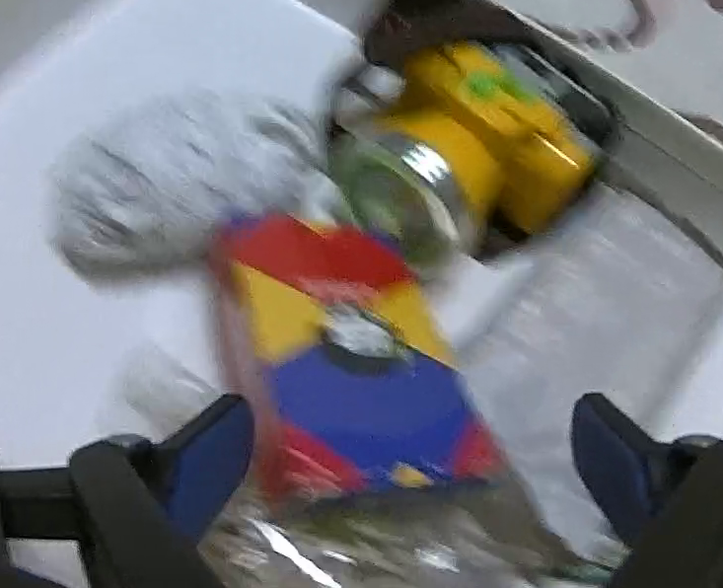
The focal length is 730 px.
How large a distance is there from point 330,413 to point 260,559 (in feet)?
0.14

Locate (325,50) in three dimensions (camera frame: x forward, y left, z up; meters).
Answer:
(0.289, 0.016, 0.099)

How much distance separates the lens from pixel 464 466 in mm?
185

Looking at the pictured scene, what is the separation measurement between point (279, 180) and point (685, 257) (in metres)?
0.15

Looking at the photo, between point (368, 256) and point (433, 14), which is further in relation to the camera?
point (433, 14)

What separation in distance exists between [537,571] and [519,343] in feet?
0.24

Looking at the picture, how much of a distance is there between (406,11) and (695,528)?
221 mm

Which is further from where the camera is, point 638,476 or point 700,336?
point 700,336

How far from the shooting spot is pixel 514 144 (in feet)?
0.75

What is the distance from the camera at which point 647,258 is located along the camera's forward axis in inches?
9.85

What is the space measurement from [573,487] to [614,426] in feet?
0.34

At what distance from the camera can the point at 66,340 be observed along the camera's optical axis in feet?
0.72

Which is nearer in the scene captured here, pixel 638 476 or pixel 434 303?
pixel 638 476

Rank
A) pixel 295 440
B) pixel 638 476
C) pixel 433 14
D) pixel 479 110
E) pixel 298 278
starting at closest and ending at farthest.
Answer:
1. pixel 638 476
2. pixel 295 440
3. pixel 298 278
4. pixel 479 110
5. pixel 433 14

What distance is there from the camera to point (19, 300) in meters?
0.22

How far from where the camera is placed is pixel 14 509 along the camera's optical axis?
0.08 metres

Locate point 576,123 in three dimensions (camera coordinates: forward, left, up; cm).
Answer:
(23.9, -7.3, 5.8)

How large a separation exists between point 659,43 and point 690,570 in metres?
0.34

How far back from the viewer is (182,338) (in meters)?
0.23

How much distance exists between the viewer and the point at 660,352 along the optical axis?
0.767 feet

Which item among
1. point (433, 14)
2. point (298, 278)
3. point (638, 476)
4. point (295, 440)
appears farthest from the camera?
point (433, 14)

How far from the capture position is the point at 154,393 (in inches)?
8.62

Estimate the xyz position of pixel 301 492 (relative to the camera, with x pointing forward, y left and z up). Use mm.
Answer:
(171, 15, -48)
